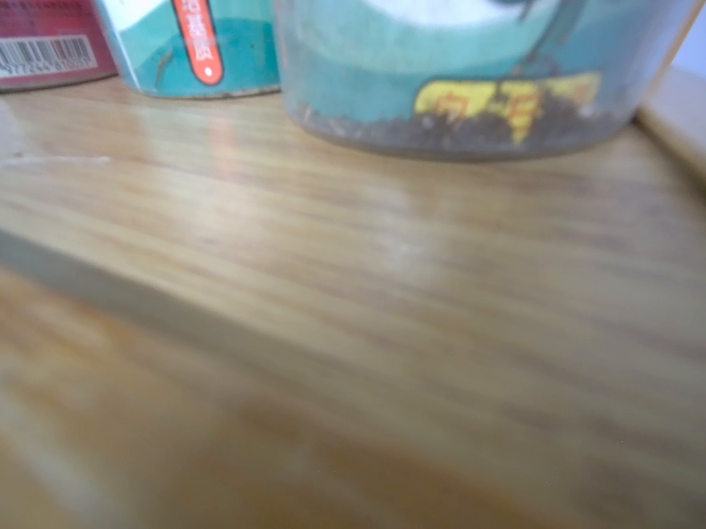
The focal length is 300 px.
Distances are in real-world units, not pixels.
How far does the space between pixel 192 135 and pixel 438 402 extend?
6.8 cm

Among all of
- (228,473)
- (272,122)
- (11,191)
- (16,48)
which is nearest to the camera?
(228,473)

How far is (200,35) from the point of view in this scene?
0.08 metres

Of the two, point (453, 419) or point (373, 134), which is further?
point (373, 134)

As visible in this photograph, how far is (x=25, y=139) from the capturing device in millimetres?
61

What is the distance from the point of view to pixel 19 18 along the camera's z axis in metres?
0.09

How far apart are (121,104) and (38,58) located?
2.04 inches

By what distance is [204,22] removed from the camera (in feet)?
0.26

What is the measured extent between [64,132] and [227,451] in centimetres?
8.5

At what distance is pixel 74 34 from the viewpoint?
0.339 feet

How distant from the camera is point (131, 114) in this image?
0.07 meters

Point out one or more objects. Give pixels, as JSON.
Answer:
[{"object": "blurred top tier", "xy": [371, 275]}]

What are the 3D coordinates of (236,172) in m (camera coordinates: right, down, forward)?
(-0.021, -0.015, 0.051)

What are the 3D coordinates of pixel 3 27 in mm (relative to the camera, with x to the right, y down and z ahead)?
(-117, -74, 88)

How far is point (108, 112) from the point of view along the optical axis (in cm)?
7.6

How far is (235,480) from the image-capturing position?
1.9 centimetres

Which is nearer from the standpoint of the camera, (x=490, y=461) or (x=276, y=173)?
(x=490, y=461)

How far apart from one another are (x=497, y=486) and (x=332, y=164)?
46 mm
